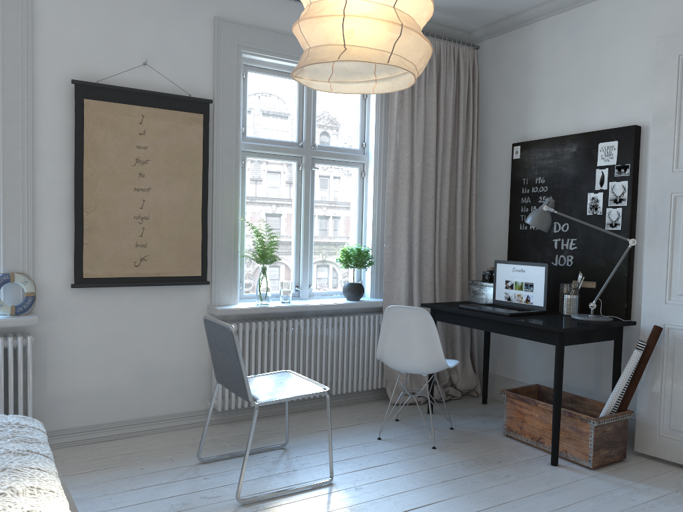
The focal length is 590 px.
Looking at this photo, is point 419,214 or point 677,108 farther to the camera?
point 419,214

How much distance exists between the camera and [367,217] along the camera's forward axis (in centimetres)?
439

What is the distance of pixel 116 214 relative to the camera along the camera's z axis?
3.36m

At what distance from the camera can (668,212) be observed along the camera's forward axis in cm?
323

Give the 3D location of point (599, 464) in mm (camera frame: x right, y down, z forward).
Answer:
(1380, 1057, 3165)

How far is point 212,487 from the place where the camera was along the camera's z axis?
111 inches

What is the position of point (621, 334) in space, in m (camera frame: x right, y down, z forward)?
(1.62, 0.39, 3.42)

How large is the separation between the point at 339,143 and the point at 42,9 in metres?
2.01

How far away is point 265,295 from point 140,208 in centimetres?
93

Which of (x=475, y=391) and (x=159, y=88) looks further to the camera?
(x=475, y=391)

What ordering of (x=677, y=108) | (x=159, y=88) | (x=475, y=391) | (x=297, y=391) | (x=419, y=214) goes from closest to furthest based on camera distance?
1. (x=297, y=391)
2. (x=677, y=108)
3. (x=159, y=88)
4. (x=419, y=214)
5. (x=475, y=391)

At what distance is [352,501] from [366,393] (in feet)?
5.52

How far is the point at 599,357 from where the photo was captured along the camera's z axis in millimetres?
3769

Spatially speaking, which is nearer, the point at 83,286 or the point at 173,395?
the point at 83,286

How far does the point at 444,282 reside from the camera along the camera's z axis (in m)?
4.39

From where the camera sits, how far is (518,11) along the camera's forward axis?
416 cm

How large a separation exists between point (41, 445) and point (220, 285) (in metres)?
2.00

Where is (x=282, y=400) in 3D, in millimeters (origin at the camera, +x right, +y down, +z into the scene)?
(-276, 624, 2765)

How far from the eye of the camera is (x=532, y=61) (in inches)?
165

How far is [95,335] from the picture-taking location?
338 centimetres

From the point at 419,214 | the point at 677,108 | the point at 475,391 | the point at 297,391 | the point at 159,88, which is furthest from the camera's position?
the point at 475,391

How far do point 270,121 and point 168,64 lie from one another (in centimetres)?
77

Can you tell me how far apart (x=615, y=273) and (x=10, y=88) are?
140 inches
